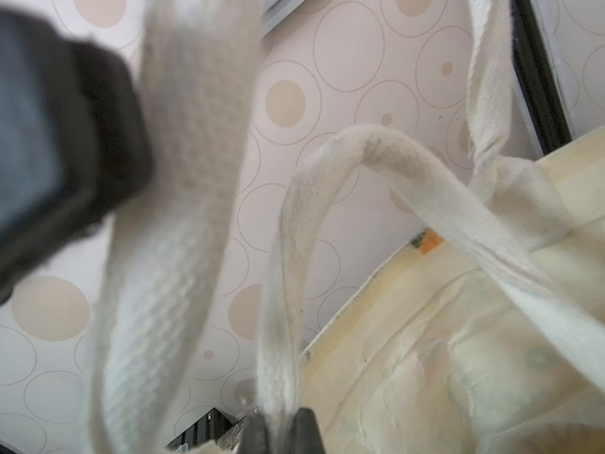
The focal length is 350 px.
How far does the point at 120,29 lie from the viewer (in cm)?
40.7

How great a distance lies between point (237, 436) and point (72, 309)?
0.322 metres

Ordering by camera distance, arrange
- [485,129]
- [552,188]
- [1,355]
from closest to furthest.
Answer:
[485,129] < [552,188] < [1,355]

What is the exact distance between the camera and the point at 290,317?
0.096 meters

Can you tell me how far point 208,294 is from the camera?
0.061m

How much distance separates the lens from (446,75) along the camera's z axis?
0.535 meters

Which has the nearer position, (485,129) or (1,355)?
(485,129)

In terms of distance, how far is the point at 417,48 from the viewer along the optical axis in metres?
0.510

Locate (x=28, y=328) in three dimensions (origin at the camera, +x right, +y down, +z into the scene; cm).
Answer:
(-41.0, 14.2, 48.7)

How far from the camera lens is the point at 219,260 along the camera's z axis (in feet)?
0.196

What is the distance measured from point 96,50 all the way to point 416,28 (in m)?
0.555

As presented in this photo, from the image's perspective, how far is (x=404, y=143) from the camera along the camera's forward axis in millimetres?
121

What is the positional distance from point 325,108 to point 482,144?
38.3 cm

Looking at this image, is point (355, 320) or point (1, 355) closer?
point (355, 320)

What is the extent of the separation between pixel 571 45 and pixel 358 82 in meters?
0.286

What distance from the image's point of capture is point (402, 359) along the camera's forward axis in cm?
19.2

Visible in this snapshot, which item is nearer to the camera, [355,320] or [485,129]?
[485,129]

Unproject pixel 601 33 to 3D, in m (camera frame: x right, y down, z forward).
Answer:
(0.367, -0.223, 0.451)

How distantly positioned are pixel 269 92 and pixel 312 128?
7.8 centimetres

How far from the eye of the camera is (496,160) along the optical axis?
153 millimetres

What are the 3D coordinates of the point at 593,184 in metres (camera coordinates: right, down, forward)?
(0.125, -0.017, 0.157)

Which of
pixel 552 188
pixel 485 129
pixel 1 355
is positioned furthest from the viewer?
pixel 1 355

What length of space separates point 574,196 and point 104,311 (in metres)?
0.189
